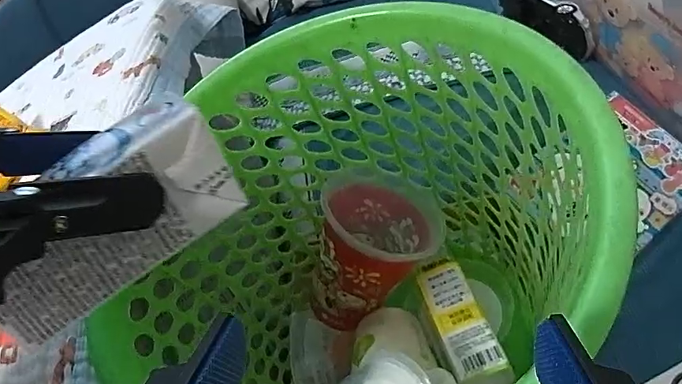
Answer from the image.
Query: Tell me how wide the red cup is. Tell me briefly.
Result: The red cup has a width of 2.9 in.
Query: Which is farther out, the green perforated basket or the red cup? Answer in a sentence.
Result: Between the green perforated basket and the red cup, the greater distance from the camera belongs to the red cup.
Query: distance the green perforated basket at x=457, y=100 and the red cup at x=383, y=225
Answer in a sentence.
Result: Going straight from the green perforated basket at x=457, y=100 to the red cup at x=383, y=225 covers 4.1 in.
